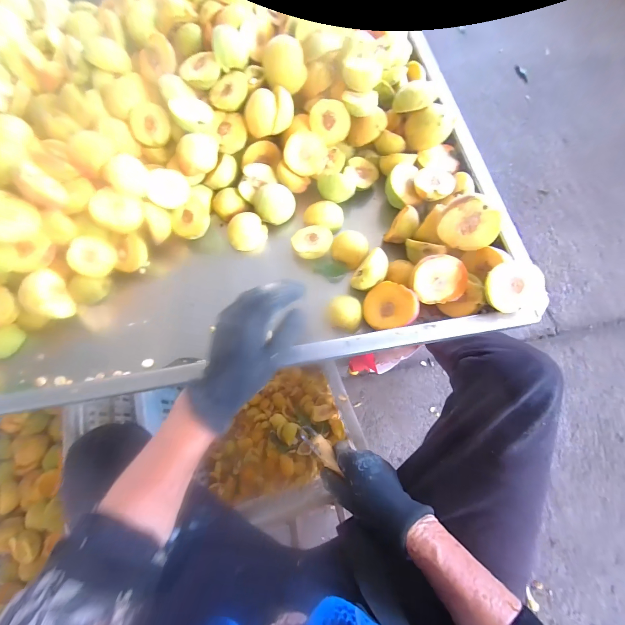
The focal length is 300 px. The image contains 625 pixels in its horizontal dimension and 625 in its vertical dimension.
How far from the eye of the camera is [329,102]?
1.464ft

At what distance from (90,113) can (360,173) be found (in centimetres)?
42.4

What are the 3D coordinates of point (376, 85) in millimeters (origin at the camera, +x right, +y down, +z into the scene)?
(98, -347, 453)

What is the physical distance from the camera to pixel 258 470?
60.2 centimetres

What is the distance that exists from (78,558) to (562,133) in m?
1.66

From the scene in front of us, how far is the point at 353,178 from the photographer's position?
1.533 feet

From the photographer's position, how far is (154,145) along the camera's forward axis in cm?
47.4

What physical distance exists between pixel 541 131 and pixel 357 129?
1.06 m

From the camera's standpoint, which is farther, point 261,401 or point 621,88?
point 621,88

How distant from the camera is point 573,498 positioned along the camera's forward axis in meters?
0.68

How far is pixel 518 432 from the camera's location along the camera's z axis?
1.143ft

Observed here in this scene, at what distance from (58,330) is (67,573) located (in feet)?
1.08

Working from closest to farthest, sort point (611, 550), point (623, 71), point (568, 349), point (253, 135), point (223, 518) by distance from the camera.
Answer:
point (223, 518)
point (253, 135)
point (611, 550)
point (568, 349)
point (623, 71)

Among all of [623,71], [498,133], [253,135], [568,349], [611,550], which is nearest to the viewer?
[253,135]

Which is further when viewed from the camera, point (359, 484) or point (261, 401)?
point (261, 401)

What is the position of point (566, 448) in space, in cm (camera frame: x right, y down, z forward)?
(61.9, 33.1, 72.3)

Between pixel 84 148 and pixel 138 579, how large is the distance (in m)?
0.53

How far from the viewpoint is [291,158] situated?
457 mm

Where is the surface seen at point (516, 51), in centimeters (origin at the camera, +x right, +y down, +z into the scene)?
(88.6, -113.4, 128.6)

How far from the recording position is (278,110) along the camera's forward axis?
17.55 inches

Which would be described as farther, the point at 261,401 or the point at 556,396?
the point at 261,401

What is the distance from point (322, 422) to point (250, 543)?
0.908ft

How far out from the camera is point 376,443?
734mm
